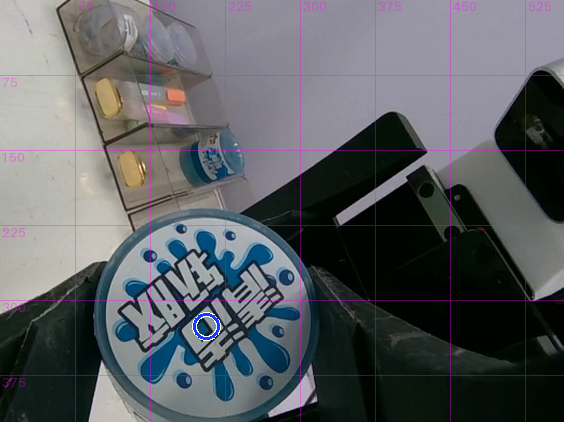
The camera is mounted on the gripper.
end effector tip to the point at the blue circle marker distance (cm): 3.4
